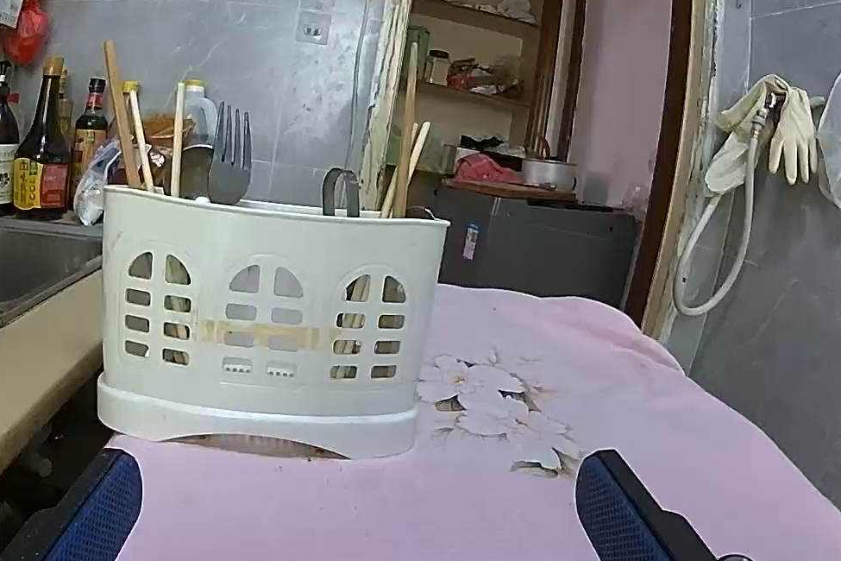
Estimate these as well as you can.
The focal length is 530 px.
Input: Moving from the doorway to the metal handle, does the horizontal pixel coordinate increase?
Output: No
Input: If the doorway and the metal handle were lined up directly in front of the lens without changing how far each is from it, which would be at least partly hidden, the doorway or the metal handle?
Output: The doorway
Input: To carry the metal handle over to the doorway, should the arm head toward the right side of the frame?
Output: Yes
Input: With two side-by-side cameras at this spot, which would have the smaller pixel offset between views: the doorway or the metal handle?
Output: The doorway
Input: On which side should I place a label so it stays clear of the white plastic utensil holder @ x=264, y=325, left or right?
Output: Right
